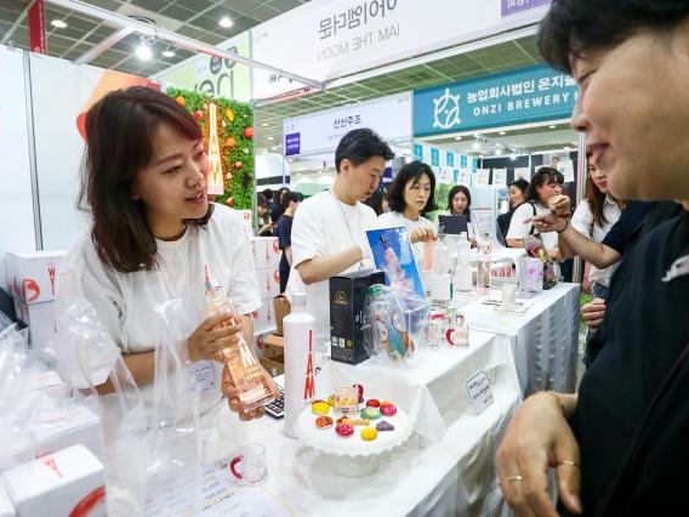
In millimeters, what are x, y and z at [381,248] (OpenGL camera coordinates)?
(132, 37, -1512)

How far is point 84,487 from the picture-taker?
501mm

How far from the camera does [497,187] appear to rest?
23.4 feet

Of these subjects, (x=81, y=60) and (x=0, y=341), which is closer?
(x=0, y=341)

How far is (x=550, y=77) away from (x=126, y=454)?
3.93m

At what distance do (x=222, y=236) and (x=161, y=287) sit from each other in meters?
0.26

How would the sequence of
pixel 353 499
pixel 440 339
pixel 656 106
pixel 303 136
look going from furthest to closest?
pixel 303 136 → pixel 440 339 → pixel 353 499 → pixel 656 106

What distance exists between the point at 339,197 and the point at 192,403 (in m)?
1.54

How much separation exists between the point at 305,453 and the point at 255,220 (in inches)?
149

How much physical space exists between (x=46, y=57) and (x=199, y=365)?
2722 millimetres

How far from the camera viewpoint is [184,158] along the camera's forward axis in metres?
1.12

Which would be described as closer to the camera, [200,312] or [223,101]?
[200,312]

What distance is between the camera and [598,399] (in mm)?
676

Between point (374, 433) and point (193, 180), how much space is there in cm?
79

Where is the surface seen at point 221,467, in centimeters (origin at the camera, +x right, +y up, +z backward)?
(-28, -47, -95)

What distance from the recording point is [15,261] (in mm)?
2376

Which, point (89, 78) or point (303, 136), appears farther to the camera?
point (303, 136)

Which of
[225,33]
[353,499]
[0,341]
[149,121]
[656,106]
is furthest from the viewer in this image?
[225,33]

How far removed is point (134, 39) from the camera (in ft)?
22.3

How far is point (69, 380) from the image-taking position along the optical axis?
2.44 feet

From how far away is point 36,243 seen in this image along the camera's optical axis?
8.79 ft

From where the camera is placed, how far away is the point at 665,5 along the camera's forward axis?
0.49 meters

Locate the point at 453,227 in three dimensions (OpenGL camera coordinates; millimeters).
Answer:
(718, 204, -2790)
